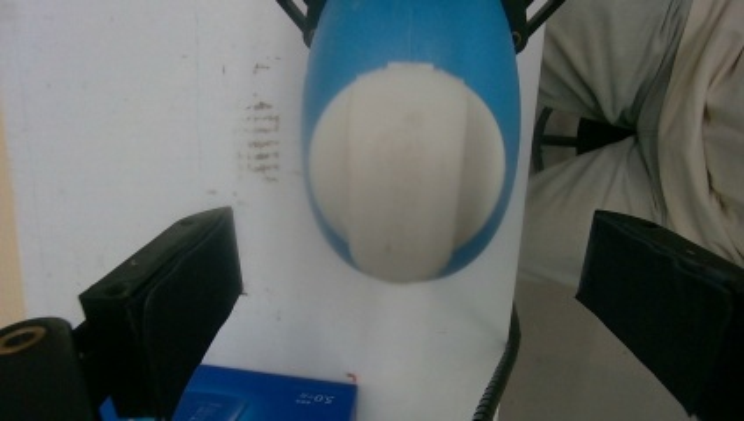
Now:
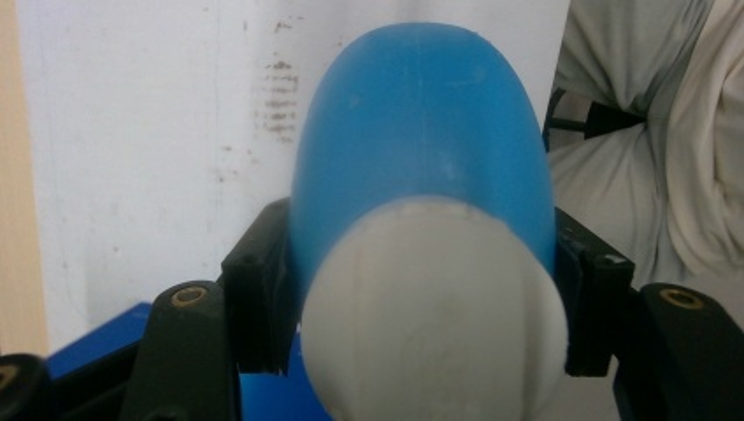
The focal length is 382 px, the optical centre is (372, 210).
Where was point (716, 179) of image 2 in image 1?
[712, 189]
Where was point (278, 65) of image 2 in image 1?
[258, 106]
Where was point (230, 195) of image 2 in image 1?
hidden
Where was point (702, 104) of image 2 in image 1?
[690, 114]
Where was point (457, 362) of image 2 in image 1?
moved
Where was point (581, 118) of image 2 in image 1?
[571, 133]
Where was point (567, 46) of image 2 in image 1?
[549, 66]
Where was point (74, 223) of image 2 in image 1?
[60, 278]
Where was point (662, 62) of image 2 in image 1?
[645, 75]
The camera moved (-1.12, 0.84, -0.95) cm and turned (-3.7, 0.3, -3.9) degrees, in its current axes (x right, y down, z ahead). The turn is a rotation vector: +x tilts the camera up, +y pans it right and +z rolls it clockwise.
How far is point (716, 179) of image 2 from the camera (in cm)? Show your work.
Same point in image 1: (712, 189)
Lens distortion: small
With the camera's turn undone = (712, 189) rotated by (3.7, -0.3, 3.9) degrees = (711, 187)
Parallax in y = 187 − 179 = 8 px, too small to triangulate
Estimated depth ≈ 38.0 cm
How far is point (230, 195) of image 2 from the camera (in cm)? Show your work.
Same point in image 1: hidden, so can't triangulate
Estimated depth ≈ 38.0 cm
